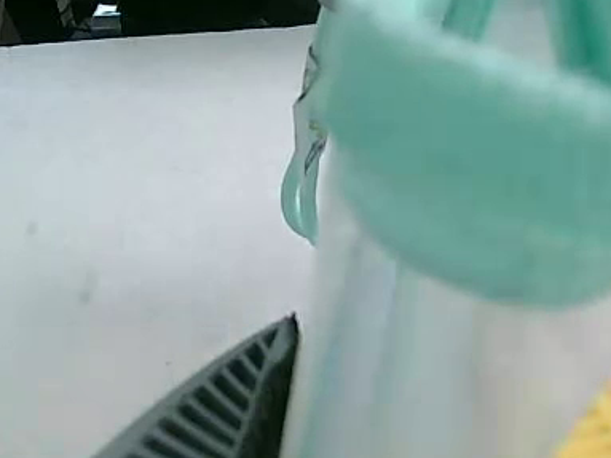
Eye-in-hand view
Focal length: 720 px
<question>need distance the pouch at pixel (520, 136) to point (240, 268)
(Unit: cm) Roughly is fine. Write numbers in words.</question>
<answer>Twenty-six centimetres.</answer>
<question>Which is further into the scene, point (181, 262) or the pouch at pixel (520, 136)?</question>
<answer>Point (181, 262).</answer>
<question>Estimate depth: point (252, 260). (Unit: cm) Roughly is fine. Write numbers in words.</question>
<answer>Thirty-two centimetres.</answer>
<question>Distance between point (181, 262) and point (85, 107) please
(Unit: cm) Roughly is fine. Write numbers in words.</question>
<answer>Thirteen centimetres.</answer>
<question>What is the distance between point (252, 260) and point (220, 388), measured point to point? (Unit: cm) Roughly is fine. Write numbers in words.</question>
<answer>Twenty-one centimetres.</answer>
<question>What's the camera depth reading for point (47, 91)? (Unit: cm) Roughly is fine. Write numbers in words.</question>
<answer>Forty-one centimetres.</answer>
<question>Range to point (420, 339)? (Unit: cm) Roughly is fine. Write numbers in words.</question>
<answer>Seven centimetres.</answer>
